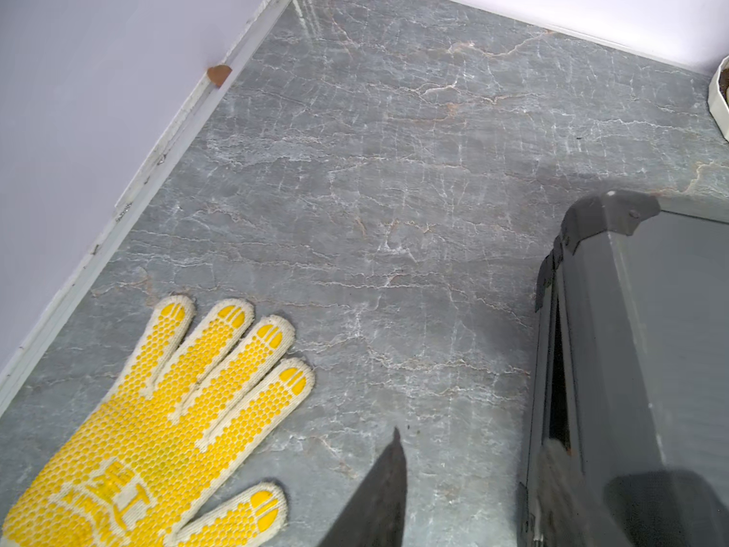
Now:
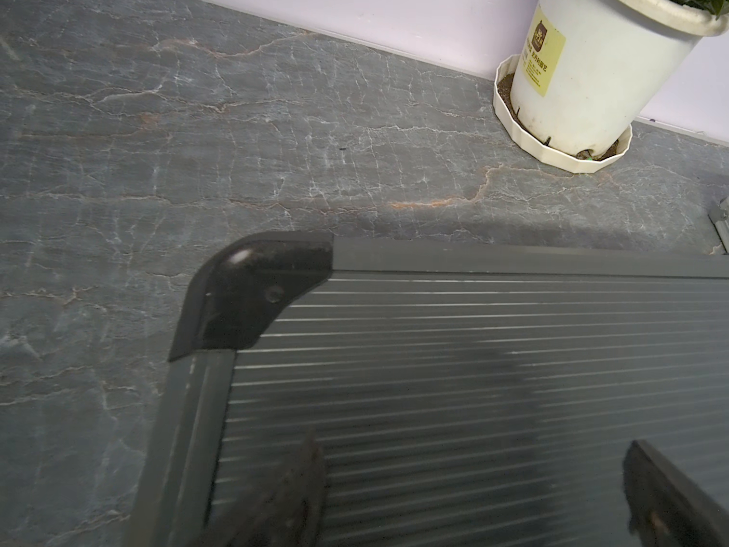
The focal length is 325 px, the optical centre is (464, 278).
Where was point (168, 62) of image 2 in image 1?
[458, 62]
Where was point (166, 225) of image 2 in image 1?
[469, 187]
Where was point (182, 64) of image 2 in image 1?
[467, 63]
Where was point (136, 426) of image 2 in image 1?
[468, 315]
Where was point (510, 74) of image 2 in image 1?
[728, 69]
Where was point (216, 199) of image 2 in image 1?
[496, 172]
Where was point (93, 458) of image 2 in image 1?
[449, 327]
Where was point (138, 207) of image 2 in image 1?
[453, 173]
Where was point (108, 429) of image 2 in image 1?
[454, 313]
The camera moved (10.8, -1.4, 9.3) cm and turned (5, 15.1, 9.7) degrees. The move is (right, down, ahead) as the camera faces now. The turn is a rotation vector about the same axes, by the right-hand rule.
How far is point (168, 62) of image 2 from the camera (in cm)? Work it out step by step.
Same point in image 1: (458, 62)
Lens distortion: small, but non-square pixels can throw off triangulation
Estimated depth ≈ 26.8 cm
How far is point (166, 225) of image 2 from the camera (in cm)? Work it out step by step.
Same point in image 1: (469, 187)
Lens distortion: small
Without the rotation = (469, 187) rotated by (-5, -15.1, -9.7) degrees = (369, 222)
Disparity in x = 369 - 166 = 203 px
Pixels from centre = 369 - 464 = -95 px
Depth = (focal length × move right - pixels from centre × move ahead) / disparity = (325 × 10.8 - (-95) × 9.3) / 203 = (3510 - (-883.5)) / 203 = 4393.5 / 203 = 21.6 cm
